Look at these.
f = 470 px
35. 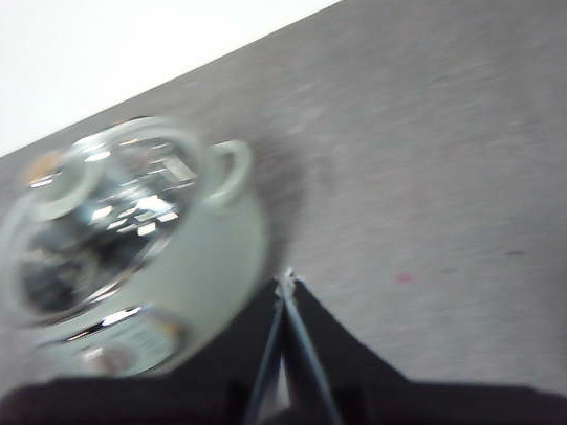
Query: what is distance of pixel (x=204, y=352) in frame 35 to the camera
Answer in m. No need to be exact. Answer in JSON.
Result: {"result_m": 0.09}
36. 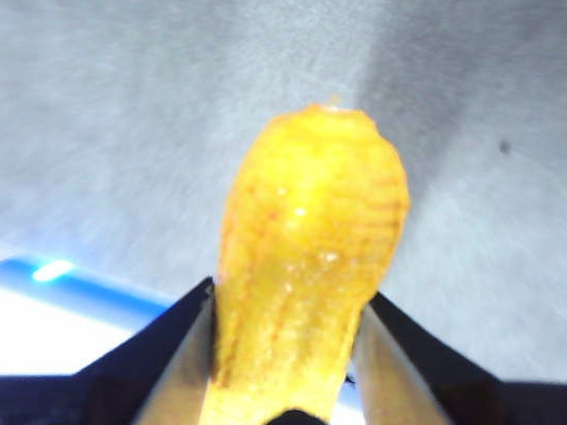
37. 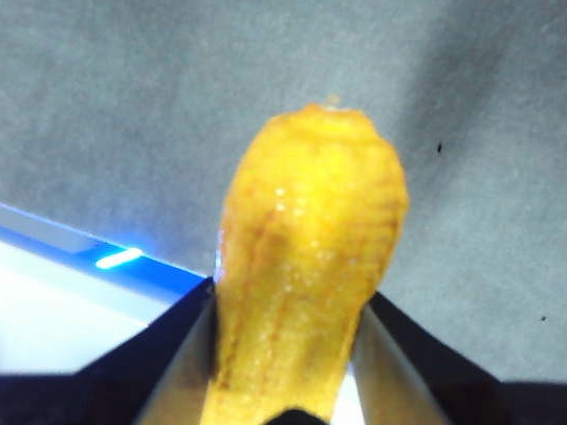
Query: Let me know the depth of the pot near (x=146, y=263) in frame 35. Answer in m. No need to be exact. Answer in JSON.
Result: {"result_m": 0.36}
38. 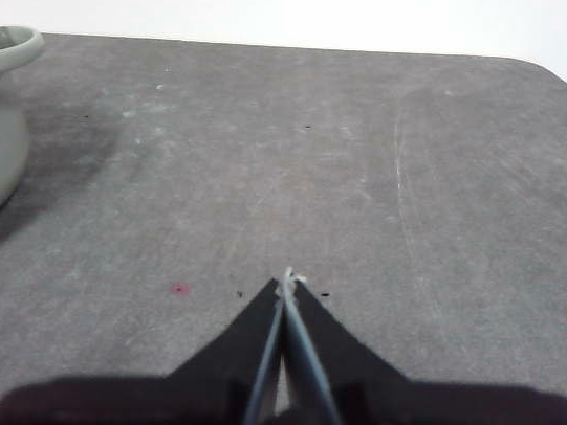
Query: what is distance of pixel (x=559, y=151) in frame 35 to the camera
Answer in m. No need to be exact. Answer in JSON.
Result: {"result_m": 0.40}
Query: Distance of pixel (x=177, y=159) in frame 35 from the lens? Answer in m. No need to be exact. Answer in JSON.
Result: {"result_m": 0.47}
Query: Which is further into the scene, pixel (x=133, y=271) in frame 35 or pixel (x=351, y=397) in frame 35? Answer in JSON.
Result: {"result": "pixel (x=133, y=271) in frame 35"}
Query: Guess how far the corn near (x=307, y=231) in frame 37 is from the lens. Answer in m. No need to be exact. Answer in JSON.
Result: {"result_m": 0.10}
